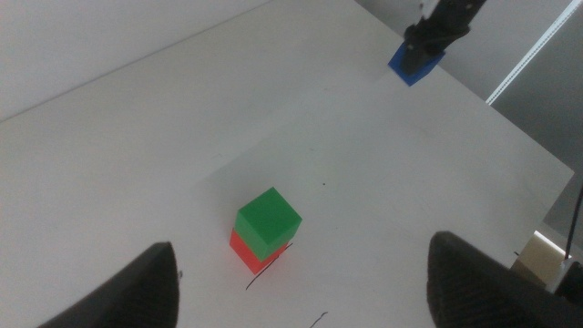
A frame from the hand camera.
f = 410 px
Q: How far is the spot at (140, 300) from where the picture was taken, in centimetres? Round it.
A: Looks like 9 cm.
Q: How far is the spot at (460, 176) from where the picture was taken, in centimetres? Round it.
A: Looks like 65 cm.
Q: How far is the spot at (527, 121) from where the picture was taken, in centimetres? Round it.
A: Looks like 90 cm.
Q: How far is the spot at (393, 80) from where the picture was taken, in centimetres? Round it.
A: Looks like 75 cm.
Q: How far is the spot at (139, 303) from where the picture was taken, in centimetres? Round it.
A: Looks like 9 cm.
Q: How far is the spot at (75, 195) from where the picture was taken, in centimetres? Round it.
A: Looks like 52 cm.
